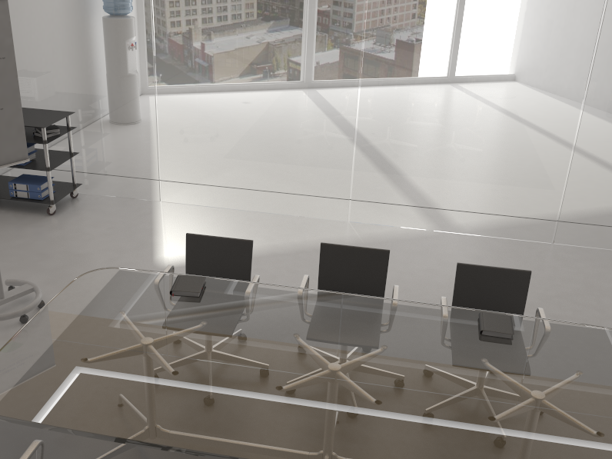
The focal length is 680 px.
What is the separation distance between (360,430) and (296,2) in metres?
4.13

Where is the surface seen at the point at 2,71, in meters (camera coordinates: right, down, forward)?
(-1.90, -0.99, 4.27)

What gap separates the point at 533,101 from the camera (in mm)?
5817

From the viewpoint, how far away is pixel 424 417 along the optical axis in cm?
281

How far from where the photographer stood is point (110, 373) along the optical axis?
2.98 metres

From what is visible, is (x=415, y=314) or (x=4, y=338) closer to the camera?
(x=415, y=314)

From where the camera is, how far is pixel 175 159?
656cm

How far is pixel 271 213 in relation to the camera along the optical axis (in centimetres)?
661

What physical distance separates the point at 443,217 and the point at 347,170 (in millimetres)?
993

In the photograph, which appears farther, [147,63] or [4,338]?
[147,63]

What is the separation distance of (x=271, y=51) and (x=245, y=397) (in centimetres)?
387

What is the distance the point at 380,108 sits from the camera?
604 cm

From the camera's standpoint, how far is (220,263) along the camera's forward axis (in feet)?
13.7

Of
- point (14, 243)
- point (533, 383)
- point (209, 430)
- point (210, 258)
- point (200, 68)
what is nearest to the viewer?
point (209, 430)

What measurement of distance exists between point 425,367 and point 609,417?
0.79 m

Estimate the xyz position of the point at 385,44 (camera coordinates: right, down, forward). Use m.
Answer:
(0.67, -1.57, 5.82)

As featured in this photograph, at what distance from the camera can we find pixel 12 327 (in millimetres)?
4578

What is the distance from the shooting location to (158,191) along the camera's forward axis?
672 cm

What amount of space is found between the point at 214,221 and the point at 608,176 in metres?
3.53

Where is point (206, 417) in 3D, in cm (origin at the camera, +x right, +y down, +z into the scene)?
(-40, 76, 274)

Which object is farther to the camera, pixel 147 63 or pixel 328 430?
pixel 147 63

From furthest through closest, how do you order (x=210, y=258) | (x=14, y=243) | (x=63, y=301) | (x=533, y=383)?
1. (x=14, y=243)
2. (x=210, y=258)
3. (x=63, y=301)
4. (x=533, y=383)

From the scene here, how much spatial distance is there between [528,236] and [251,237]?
254 centimetres
